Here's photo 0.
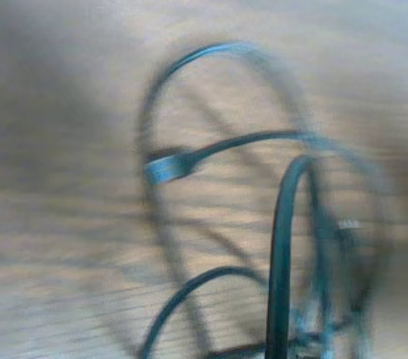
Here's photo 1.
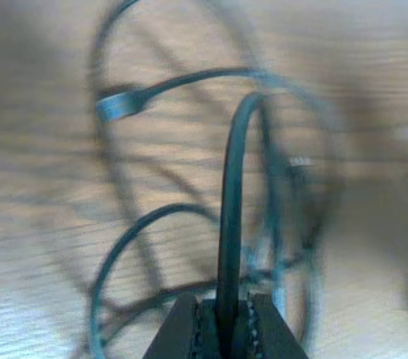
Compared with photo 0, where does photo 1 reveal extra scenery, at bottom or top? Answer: bottom
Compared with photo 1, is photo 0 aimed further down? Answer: no
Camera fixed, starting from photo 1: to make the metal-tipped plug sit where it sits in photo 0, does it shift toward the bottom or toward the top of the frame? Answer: toward the bottom
